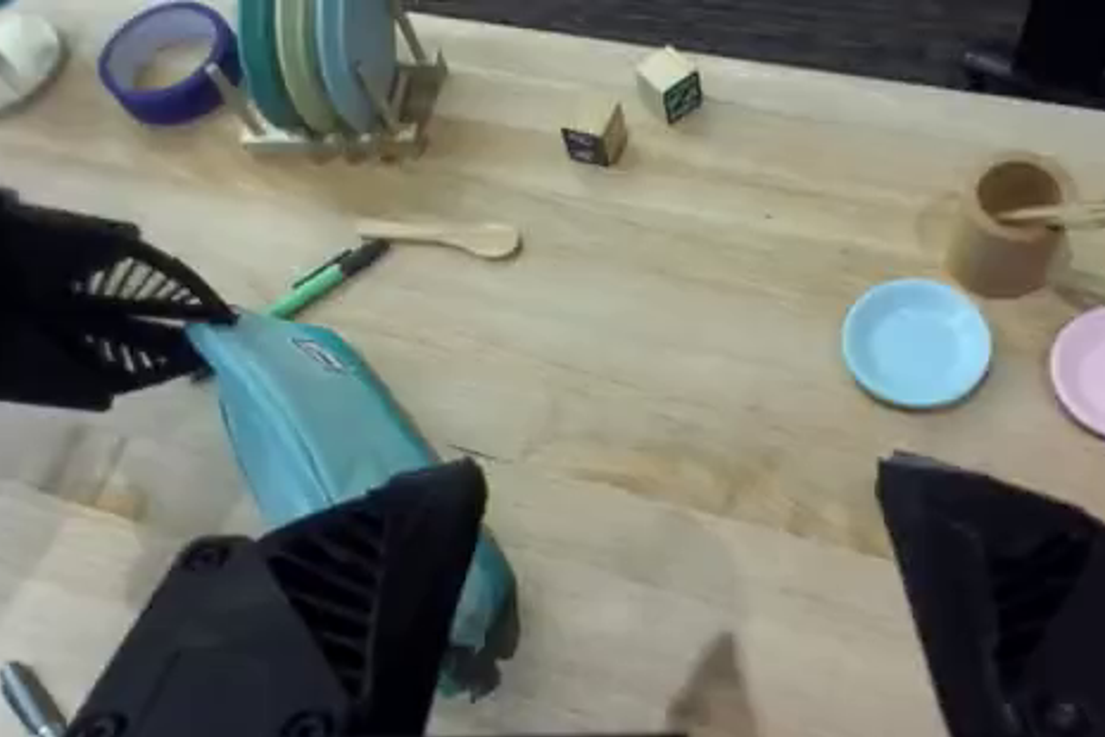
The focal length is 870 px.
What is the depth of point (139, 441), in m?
0.520
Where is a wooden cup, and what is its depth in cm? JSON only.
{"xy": [1001, 257], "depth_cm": 46.1}
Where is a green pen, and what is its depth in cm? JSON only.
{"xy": [362, 257], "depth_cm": 54.9}
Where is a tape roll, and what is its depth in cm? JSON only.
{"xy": [160, 108], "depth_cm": 61.0}
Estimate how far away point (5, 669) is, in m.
0.460
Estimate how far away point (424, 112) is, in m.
0.600
